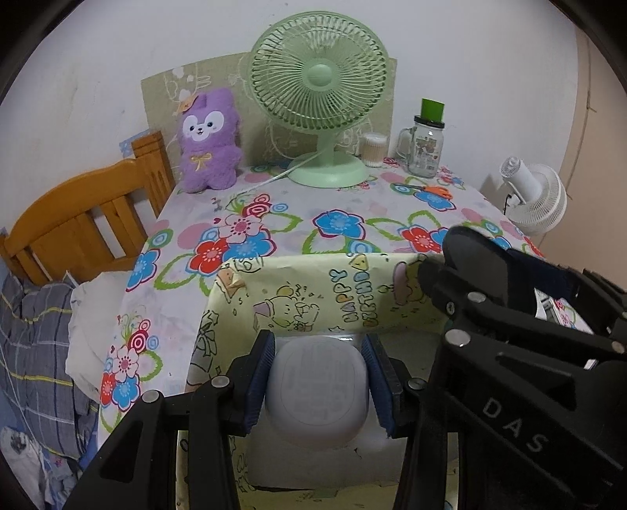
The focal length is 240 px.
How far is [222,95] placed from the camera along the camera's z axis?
0.367 metres

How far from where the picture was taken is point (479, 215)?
1.272 feet

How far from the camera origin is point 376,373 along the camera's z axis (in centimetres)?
8.9

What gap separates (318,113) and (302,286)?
287mm

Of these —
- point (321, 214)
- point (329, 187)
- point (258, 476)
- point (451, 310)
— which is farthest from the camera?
point (329, 187)

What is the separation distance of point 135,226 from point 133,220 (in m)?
0.019

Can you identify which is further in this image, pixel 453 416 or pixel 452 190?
pixel 452 190

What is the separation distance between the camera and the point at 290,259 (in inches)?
6.09

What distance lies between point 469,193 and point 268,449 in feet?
1.945

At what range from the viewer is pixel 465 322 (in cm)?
6.8

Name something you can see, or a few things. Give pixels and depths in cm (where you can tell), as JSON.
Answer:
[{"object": "pale lavender rounded case", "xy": [318, 392], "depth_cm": 9.0}, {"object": "wooden bed headboard", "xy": [78, 219]}]

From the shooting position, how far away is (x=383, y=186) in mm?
445

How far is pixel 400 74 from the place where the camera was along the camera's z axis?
41.8cm

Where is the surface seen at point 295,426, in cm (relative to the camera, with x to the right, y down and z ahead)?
(-0.8, 6.0, 8.1)

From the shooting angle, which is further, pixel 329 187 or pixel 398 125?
pixel 398 125

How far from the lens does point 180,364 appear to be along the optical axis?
0.198 m

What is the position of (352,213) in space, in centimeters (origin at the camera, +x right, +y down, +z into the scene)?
(5.9, -9.7, 37.2)

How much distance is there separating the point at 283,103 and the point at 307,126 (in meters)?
0.057
